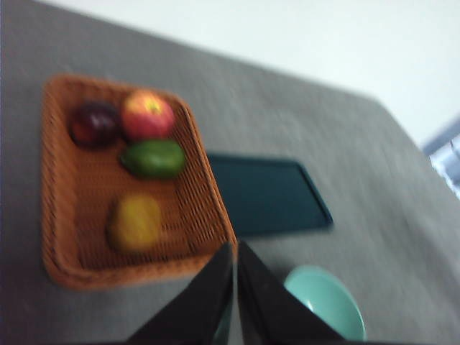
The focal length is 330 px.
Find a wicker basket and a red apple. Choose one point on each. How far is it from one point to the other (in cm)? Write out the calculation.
Wicker basket: at (83, 180), depth ≈ 39.9 cm
Red apple: at (147, 116), depth ≈ 43.0 cm
Gap in the image plane ≈ 10.8 cm
Depth gap = 43.0 − 39.9 = 3.1 cm
Total distance = √(gap in the image plane² + depth gap²) = √(10.8² + 3.1²) = 11.2 cm
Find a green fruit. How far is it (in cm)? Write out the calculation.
Position in the image: (149, 158)
Edge pixels: (119, 159), (185, 159)
Apparent span = 185 − 119 = 66 px
Real span ≈ 8.3 cm
Distance from the camera = focal length × real span / apparent span = 330 × 8.3 / 66 = 41.5 cm
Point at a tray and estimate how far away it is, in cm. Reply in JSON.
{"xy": [270, 195], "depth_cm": 56.1}
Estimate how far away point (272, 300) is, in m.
0.081
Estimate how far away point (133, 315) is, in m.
0.341
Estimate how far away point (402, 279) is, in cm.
59.7
